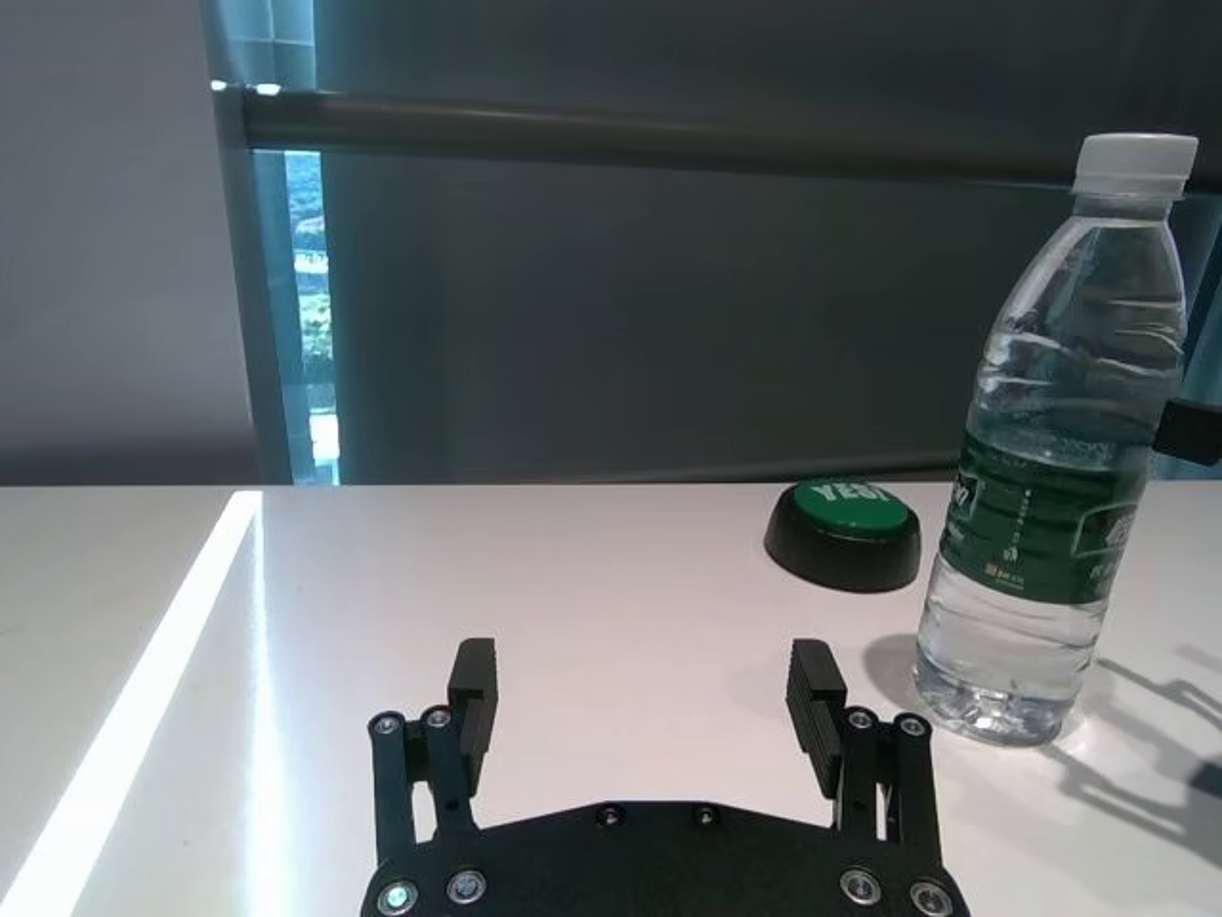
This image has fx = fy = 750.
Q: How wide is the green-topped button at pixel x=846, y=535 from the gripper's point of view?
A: 8.1 cm wide.
